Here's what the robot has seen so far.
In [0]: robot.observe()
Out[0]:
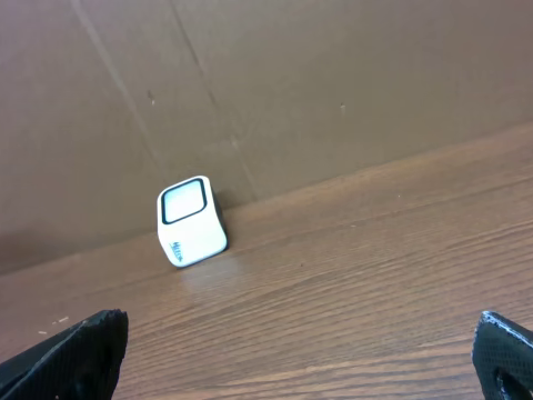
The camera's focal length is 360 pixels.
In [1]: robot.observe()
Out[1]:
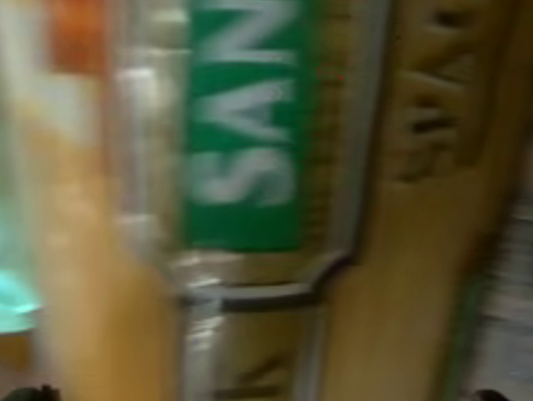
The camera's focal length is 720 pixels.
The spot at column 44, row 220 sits 0.085m from the camera.
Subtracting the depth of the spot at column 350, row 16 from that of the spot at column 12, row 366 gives 0.138m.
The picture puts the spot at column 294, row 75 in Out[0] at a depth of 0.566m.
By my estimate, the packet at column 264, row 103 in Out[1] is 0.068m from the camera.
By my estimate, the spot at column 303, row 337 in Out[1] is 0.085m from the camera.
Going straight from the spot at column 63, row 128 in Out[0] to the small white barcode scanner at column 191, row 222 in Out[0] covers 0.329m.
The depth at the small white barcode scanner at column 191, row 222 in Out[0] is 0.531m.
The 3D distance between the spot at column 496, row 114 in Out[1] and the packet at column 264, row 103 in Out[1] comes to 0.031m.
